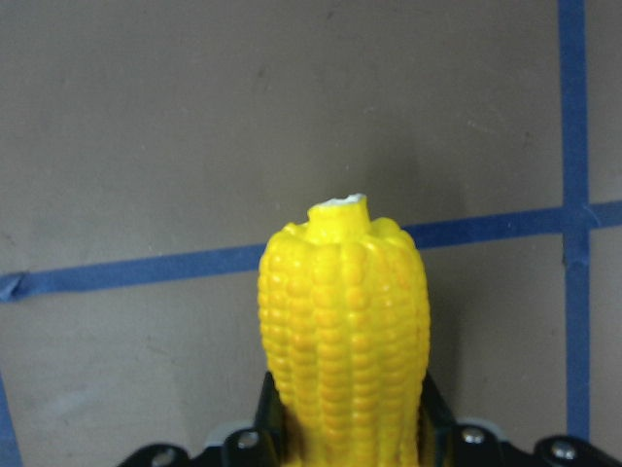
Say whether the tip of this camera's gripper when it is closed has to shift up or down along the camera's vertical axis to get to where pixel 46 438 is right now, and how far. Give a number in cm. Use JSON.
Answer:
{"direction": "down", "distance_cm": 2.6}

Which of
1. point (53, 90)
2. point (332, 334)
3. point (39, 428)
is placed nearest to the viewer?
point (332, 334)

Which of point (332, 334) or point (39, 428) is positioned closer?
point (332, 334)

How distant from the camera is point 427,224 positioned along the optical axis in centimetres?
17.4

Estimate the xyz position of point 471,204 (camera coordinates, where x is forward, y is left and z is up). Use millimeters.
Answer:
(173, -61, 12)

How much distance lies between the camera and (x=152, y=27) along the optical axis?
0.518 ft

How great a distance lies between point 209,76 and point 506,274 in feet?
0.448

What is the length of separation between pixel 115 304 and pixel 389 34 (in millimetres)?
144

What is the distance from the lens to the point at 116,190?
6.61 inches

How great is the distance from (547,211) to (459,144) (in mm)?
44

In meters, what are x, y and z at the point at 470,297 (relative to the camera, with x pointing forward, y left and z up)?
(0.180, -0.063, -0.025)

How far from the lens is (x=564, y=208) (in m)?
0.175

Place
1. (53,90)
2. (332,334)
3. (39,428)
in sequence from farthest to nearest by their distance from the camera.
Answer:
(39,428)
(53,90)
(332,334)

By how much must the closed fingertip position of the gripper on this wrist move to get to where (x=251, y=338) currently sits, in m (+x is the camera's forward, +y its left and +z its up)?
(0.020, 0.037, 0.017)

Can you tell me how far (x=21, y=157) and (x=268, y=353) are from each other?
0.117 meters

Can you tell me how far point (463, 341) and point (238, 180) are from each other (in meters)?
0.110

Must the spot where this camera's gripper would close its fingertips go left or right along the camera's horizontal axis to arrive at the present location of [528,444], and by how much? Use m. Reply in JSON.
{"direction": "right", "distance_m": 0.039}

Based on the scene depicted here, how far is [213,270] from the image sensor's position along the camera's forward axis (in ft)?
0.573

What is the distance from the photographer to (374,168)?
17.0cm

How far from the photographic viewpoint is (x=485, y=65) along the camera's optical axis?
16.4cm

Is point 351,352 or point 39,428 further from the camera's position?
point 39,428

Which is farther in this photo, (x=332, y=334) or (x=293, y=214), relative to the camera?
(x=293, y=214)

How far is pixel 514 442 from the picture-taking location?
193mm

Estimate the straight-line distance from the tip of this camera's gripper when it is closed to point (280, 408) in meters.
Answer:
0.035

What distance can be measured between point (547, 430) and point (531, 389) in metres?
0.021

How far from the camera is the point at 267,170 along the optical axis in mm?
168

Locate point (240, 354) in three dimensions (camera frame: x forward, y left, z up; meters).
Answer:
(0.181, 0.029, -0.048)
